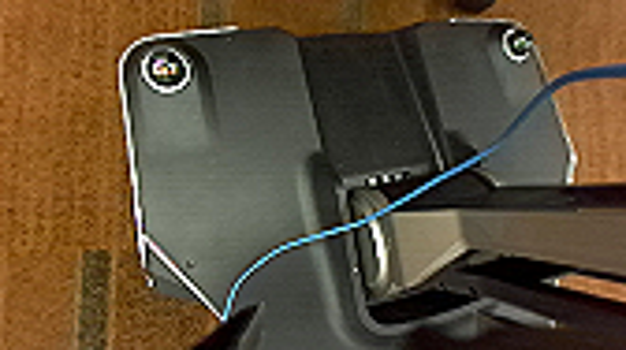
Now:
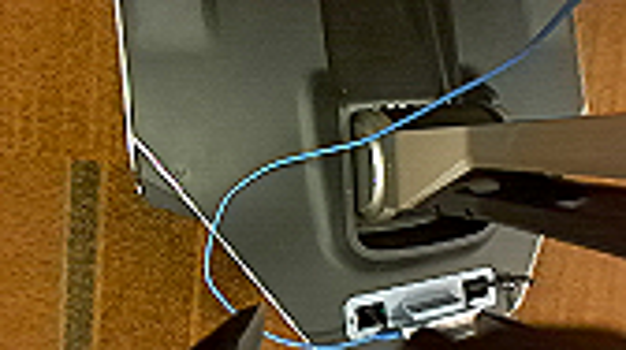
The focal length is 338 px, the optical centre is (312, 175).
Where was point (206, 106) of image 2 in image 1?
[211, 198]
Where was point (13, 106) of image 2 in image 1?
[27, 205]
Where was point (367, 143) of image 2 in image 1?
[365, 224]
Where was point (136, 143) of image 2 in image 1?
[146, 241]
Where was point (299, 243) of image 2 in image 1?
[311, 326]
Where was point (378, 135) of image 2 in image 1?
[374, 218]
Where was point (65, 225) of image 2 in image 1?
[75, 318]
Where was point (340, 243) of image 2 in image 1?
[353, 322]
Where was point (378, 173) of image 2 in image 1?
[380, 250]
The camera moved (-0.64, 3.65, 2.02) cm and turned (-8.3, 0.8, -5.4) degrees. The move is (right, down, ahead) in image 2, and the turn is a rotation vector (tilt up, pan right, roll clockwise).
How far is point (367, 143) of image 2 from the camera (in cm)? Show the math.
In image 1: (365, 224)
Lens distortion: small
With the camera's turn undone = (365, 224) rotated by (8.3, -0.8, 5.4) degrees = (357, 179)
Shift in y = 179 − 143 = 36 px
Pixels from centre = 179 − 175 = 4 px
Depth = (focal length × move down − pixels from centre × move ahead) / shift = (338 × 3.65 − 4 × 2.02) / 36 = (1233.7 − 8.08) / 36 = 1225.62 / 36 = 34.0 cm
